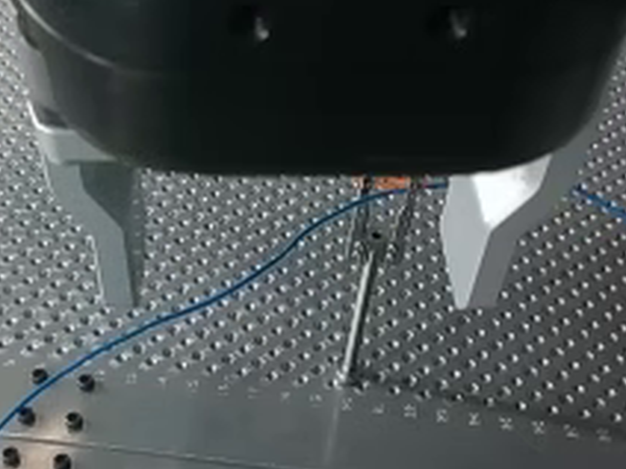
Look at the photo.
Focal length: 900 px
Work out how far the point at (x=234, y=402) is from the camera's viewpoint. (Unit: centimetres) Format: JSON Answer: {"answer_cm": 56.4}
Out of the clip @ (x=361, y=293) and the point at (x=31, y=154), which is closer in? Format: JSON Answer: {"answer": "clip @ (x=361, y=293)"}
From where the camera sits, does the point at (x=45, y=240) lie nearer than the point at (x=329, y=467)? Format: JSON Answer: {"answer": false}
